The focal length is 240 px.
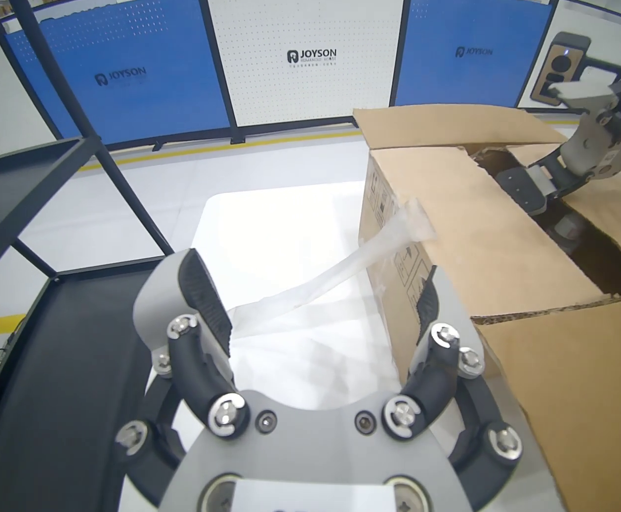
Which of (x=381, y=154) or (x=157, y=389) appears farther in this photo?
(x=381, y=154)

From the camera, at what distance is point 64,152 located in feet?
1.287

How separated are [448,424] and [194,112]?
2.568 metres

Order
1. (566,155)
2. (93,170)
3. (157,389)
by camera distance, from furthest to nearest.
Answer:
(93,170)
(566,155)
(157,389)

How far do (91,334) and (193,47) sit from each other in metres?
2.162

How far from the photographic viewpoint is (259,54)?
71.36 inches

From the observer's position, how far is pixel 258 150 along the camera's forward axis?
208.3 centimetres

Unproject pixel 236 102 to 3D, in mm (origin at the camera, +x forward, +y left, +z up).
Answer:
(2027, 644, 1338)

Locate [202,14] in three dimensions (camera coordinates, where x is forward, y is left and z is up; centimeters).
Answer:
(158.5, 78.4, 174.2)

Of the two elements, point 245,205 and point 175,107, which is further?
point 175,107

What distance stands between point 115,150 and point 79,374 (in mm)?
2508

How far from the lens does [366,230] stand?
348 mm

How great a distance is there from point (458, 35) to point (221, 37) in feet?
6.320

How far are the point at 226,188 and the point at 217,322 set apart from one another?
1.756 metres

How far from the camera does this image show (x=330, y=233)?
1.403 ft

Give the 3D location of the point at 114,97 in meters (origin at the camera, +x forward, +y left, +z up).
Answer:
(1.853, 1.620, 1.313)

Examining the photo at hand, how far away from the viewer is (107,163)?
0.462m

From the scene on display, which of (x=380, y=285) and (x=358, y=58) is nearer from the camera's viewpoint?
(x=380, y=285)

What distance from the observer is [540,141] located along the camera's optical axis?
0.289 metres

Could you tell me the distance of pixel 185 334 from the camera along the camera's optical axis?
75 millimetres

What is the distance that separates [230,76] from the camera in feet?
6.190

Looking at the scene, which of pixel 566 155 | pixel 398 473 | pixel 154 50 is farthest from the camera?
pixel 154 50

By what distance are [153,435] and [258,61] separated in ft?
7.997
